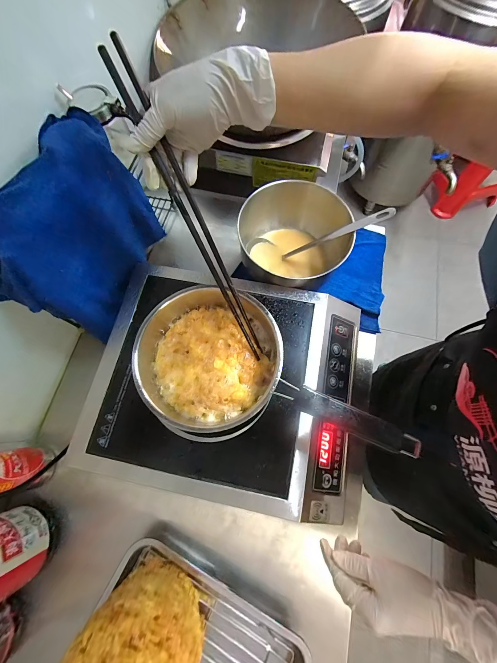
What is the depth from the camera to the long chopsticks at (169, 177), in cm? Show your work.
Edge pixels: (111, 39), (259, 357)
Real size across the line of sight ~ 41.9 cm
Apparent size = sqrt((259 - 111)**2 + (357 - 39)**2) = 351 px
Focal length ~ 270 px
Distance = focal length * real size / apparent size = 270 * 41.9 / 351 = 32.2 cm
